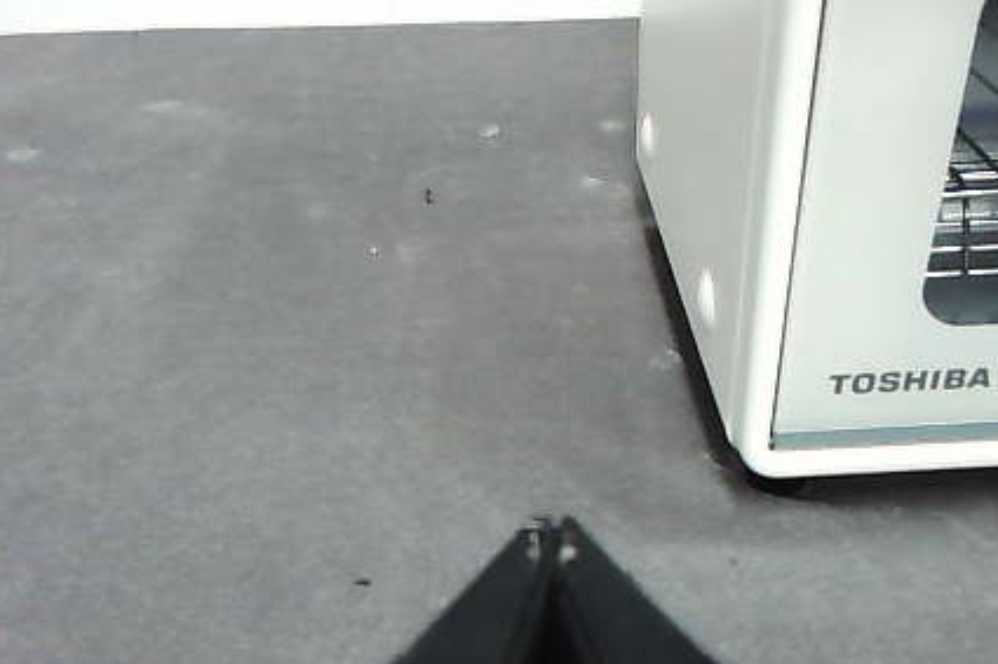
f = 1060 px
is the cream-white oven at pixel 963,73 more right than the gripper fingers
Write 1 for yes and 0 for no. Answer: 1
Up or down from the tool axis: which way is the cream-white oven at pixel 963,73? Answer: up
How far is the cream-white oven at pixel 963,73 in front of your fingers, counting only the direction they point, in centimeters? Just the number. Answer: 12.7
